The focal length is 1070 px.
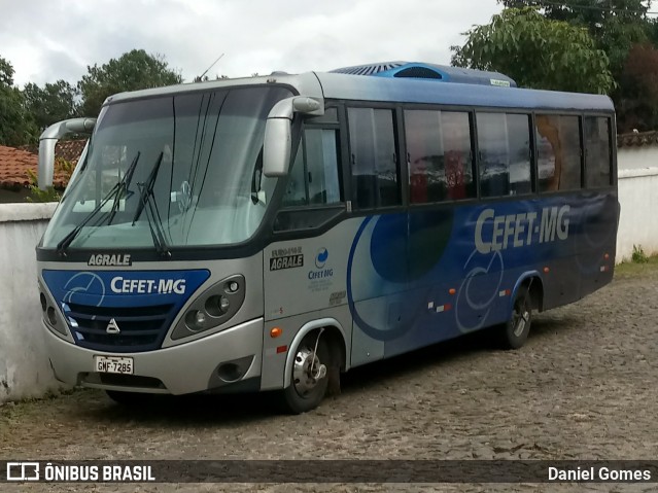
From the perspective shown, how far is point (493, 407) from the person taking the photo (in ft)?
29.5

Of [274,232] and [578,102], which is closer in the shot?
[274,232]

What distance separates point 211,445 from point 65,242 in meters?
2.06

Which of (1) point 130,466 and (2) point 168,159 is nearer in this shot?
(1) point 130,466

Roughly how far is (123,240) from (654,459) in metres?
4.22

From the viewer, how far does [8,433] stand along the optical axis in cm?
848

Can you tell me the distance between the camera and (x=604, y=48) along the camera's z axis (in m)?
48.4

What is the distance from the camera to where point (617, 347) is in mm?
12095

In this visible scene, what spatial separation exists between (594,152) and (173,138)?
6.99 metres

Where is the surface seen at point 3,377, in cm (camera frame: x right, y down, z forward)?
(-289, 116, 948)

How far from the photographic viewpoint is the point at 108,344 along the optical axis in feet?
27.1

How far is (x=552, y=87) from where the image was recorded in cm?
2889

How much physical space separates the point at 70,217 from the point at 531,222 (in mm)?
5715

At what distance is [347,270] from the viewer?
916cm

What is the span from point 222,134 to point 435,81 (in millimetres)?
3167

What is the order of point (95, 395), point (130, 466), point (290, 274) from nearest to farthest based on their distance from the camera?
point (130, 466)
point (290, 274)
point (95, 395)

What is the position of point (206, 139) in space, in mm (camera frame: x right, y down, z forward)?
(-970, -847, 8437)

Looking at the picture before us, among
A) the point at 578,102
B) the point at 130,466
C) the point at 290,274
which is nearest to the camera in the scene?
the point at 130,466

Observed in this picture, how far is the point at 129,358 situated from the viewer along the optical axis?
8140 mm

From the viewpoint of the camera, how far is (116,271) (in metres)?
8.19

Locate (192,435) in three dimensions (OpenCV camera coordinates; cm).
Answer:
(-105, 145, 818)

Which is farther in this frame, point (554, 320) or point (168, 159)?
point (554, 320)

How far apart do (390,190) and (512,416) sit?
2.44 metres
